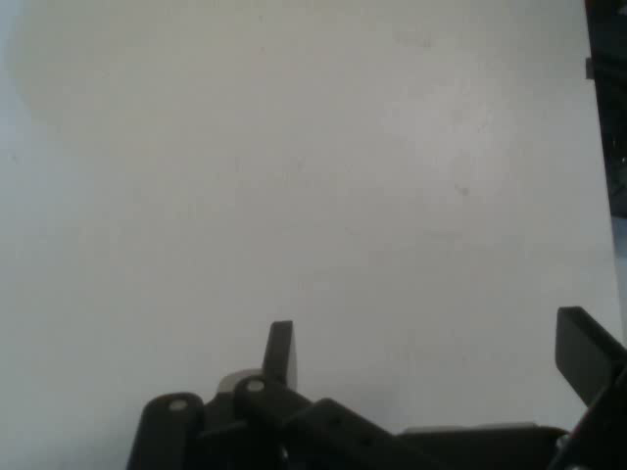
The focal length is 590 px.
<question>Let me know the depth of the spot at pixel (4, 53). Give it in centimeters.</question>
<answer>32.0cm.</answer>
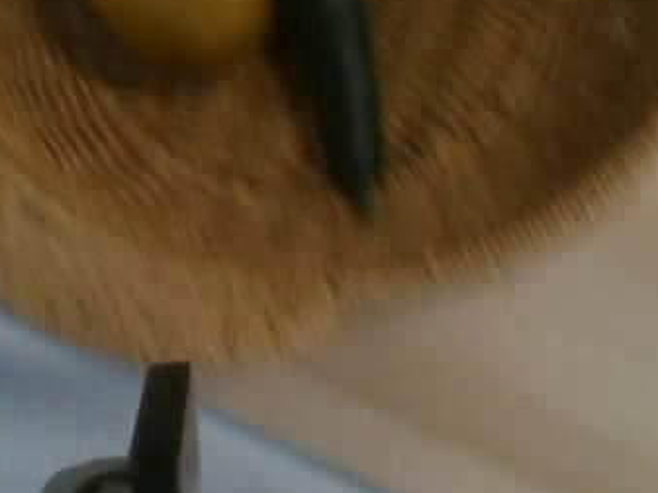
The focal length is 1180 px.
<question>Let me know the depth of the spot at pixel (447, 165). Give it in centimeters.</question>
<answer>38.9cm.</answer>
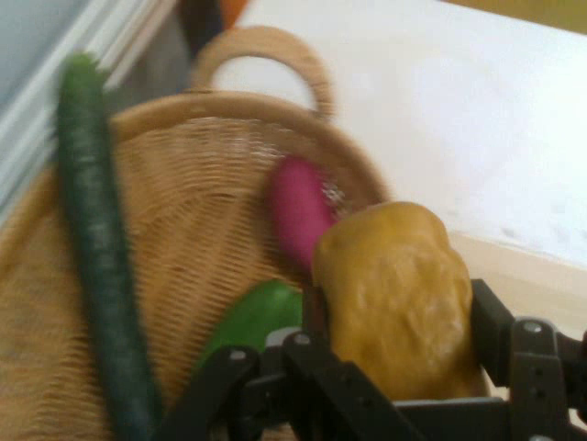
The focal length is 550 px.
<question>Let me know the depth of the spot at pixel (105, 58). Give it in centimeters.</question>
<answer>47.2cm.</answer>
